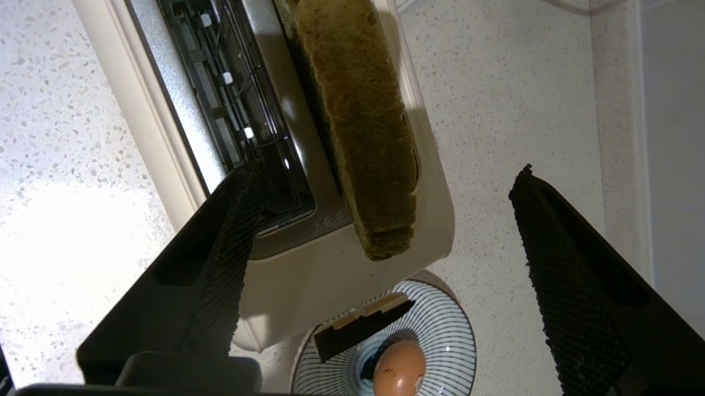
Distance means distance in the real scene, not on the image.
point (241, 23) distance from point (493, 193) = 0.328 meters
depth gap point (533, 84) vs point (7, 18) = 0.171 meters
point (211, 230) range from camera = 0.091 meters
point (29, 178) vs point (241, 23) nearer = point (241, 23)
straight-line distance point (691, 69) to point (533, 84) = 0.147 meters
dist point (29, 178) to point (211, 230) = 0.255 meters
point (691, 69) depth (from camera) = 0.386 meters
